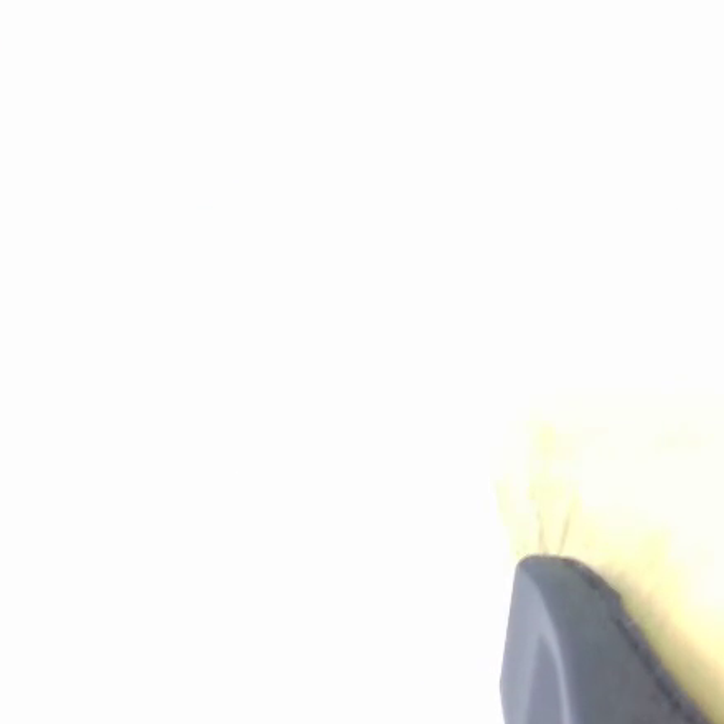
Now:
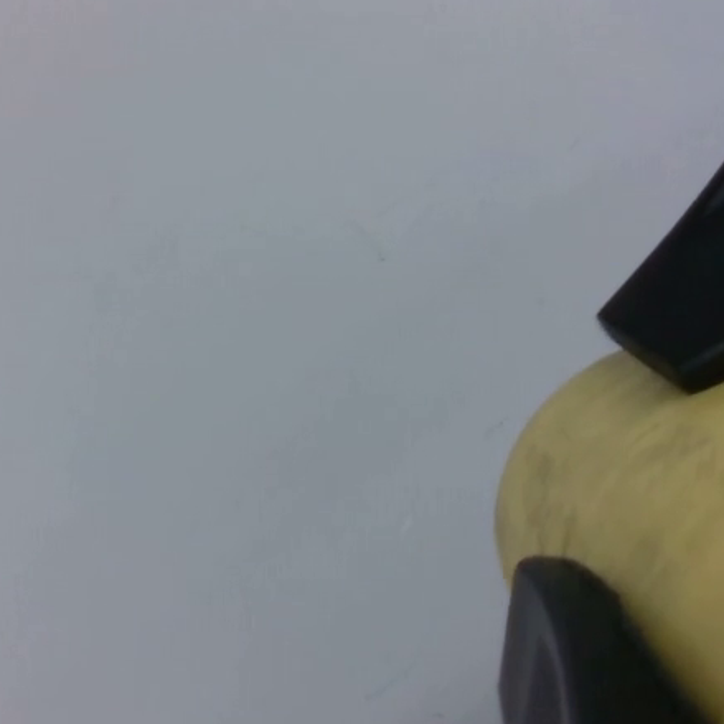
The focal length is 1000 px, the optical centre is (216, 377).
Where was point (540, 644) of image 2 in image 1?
on the gripper
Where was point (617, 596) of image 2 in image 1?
on the gripper
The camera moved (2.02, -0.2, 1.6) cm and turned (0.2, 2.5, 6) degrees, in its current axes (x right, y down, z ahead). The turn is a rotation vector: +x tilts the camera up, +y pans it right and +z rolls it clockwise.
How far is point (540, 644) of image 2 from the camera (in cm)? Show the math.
Same point in image 1: it moves with the camera, so can't triangulate
Depth by eye ≈ 10.3 cm
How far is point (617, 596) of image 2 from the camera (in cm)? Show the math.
Same point in image 1: it moves with the camera, so can't triangulate
Depth by eye ≈ 10.3 cm
